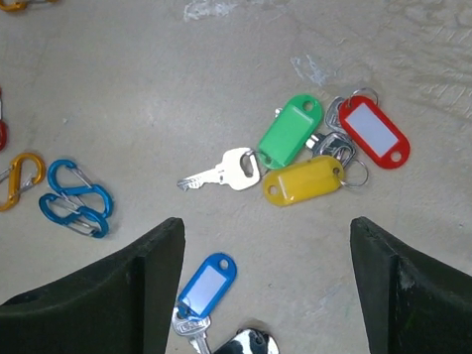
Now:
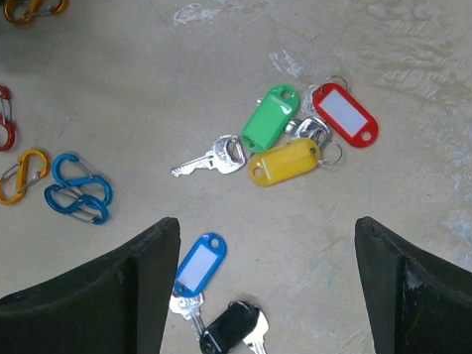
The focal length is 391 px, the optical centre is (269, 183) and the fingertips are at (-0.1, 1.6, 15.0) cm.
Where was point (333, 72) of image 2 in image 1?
[363, 83]
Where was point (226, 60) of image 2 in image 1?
[242, 63]
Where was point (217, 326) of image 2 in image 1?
[224, 352]
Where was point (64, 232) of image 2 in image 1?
[61, 244]
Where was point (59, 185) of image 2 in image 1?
[54, 194]
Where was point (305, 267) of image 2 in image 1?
[322, 294]
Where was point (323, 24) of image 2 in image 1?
[354, 27]
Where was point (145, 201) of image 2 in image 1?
[148, 215]
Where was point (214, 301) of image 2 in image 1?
[221, 325]
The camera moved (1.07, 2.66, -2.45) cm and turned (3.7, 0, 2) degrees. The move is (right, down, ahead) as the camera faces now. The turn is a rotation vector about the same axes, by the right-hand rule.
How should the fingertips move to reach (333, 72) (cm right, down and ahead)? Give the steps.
In image 1: (363, 83)
Lens distortion: small
Corrected for the turn = (363, 83) rotated by (-3.7, 0, -2) degrees = (359, 106)
Shift in y = 106 - 72 = 34 px
Pixels from centre = 106 - 183 = -77 px
Depth = (focal length * move down - pixels from centre * move ahead) / shift = (391 * 2.66 - (-77) * (-2.45)) / 34 = (1040.06 - 188.65) / 34 = 851.41 / 34 = 25.0 cm
Right of the camera = (x - centre x) * depth / focal length = (333 - 269) * 25.0 / 391 = 4.1 cm
Down from the camera = (y - centre y) * depth / focal length = (72 - 183) * 25.0 / 391 = -7.1 cm
Offset = (right, down, depth) - fingertips = (4.1, -7.1, 25.0) - (-0.1, 1.6, 15.0) = (4.2, -8.7, 10.0) cm
If I closed now, would that point be between the fingertips? no
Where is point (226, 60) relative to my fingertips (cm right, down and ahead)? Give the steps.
In image 1: (242, 63)
Lens distortion: small
Corrected for the turn = (242, 63) rotated by (-3.7, 0, -2) degrees = (239, 91)
Shift in y = 91 - 60 = 31 px
Pixels from centre = 91 - 183 = -92 px
Depth = (focal length * move down - pixels from centre * move ahead) / shift = (391 * 2.66 - (-92) * (-2.45)) / 31 = (1040.06 - 225.4) / 31 = 814.66 / 31 = 26.3 cm
Right of the camera = (x - centre x) * depth / focal length = (226 - 269) * 26.3 / 391 = -2.9 cm
Down from the camera = (y - centre y) * depth / focal length = (60 - 183) * 26.3 / 391 = -8.3 cm
Offset = (right, down, depth) - fingertips = (-2.9, -8.3, 26.3) - (-0.1, 1.6, 15.0) = (-2.8, -9.9, 11.3) cm
If I closed now, would that point be between the fingertips? no
